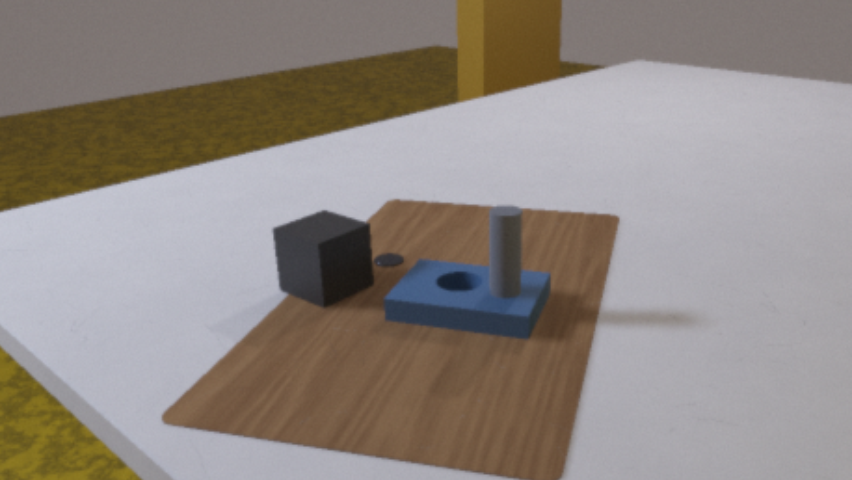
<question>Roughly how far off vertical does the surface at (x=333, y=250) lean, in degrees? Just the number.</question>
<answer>1</answer>
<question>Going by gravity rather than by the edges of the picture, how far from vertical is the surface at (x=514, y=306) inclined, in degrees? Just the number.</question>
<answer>87</answer>
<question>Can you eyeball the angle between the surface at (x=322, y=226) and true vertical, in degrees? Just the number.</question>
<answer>90</answer>
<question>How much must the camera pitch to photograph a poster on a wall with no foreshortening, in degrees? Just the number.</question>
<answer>22</answer>
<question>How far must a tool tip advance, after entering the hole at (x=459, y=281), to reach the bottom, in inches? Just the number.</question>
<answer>0.6</answer>
